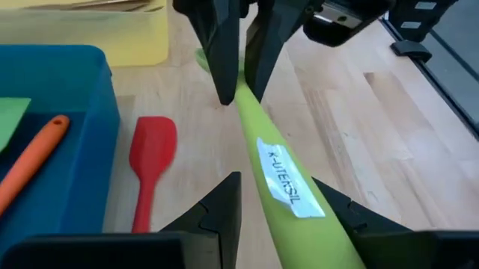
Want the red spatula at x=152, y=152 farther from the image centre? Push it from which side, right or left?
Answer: right
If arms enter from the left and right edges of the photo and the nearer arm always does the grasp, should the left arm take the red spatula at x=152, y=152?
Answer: yes
